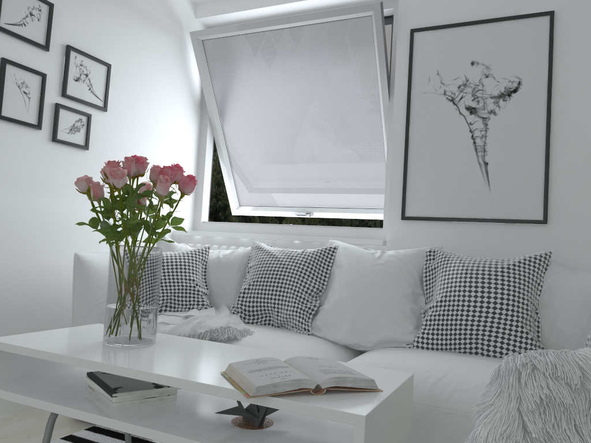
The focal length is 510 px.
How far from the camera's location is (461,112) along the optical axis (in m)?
2.73

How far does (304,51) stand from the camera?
3.16m

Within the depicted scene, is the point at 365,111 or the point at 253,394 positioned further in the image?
the point at 365,111

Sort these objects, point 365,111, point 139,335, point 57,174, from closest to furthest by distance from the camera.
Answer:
1. point 139,335
2. point 57,174
3. point 365,111

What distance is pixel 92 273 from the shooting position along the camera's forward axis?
2.45 m

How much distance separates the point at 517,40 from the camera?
2.64 m

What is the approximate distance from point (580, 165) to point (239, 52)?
2115mm

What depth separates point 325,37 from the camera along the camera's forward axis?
307cm

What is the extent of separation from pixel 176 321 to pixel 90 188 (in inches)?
36.1

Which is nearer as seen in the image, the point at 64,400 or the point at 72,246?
the point at 64,400

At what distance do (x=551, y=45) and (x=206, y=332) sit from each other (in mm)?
2163

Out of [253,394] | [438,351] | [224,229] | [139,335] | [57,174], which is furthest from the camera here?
[224,229]

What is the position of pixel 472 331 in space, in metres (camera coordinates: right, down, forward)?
(0.70, 0.44, 2.04)

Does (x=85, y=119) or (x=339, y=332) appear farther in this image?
(x=85, y=119)

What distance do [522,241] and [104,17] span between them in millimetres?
2509

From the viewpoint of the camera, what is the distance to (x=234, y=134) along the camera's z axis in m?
3.63

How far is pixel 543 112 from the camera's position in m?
2.56

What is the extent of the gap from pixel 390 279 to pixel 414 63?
129 cm

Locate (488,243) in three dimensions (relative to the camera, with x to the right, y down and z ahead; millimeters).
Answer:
(986, 113, 2631)

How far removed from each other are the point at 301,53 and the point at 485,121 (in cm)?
119

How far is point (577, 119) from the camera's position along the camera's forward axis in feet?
8.20

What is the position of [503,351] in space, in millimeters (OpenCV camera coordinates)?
(807, 505, 1998)

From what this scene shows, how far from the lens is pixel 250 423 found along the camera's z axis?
136cm
